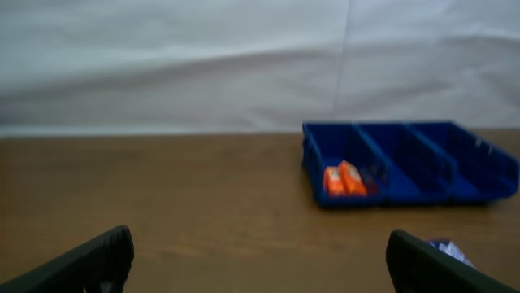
Q1. how far ahead along the gripper direction is the blue tray at pixel (426, 163)
Reply in plain English.
A1. Along the tool axis, the blue tray at pixel (426, 163) sits beyond the tool tip by 12.5 in.

Q2. I need the distance between the fingertips and the small orange mint box at pixel (354, 187). Reply in plain English.
A2. The gap between the jaw tips and the small orange mint box at pixel (354, 187) is about 13.9 in.

Q3. Need to know: does aligning with the blue tray at pixel (426, 163) require a leftward move of the jaws? (yes/no)
A3. no

